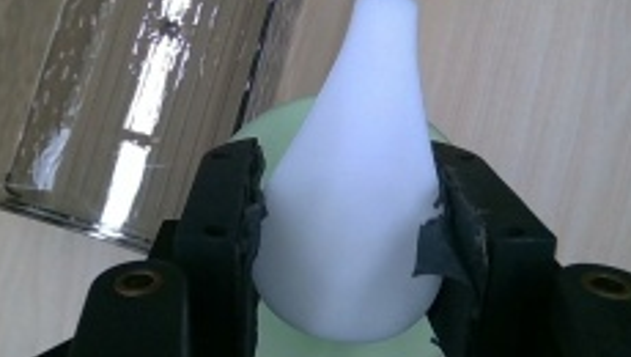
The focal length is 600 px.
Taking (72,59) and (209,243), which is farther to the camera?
(72,59)

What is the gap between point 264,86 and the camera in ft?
1.06

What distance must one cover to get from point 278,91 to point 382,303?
0.926ft

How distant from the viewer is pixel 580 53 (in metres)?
0.36

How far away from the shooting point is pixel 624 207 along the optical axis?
34.9 centimetres

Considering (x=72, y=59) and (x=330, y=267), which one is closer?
(x=330, y=267)

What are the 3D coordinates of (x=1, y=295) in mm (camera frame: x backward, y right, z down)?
(-363, -196, 73)

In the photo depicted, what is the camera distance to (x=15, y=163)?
0.37m

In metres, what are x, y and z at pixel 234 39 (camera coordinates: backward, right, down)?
(-0.369, -0.051, -0.087)

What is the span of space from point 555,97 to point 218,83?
0.20 metres

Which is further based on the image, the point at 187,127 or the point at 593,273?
the point at 187,127

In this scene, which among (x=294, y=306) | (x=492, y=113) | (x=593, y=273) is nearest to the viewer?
(x=593, y=273)

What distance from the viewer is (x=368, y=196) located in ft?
0.30

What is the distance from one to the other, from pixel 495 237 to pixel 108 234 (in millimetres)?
260

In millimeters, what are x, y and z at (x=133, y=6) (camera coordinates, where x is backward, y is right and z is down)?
(-373, -117, -110)

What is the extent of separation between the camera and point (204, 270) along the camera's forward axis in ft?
0.25

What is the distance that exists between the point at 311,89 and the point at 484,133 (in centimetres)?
10.6

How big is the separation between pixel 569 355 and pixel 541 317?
12 mm

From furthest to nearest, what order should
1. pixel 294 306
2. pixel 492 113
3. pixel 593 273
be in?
1. pixel 492 113
2. pixel 294 306
3. pixel 593 273

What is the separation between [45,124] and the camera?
0.37 m

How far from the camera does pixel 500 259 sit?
0.255ft

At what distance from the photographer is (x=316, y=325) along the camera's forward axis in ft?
0.32
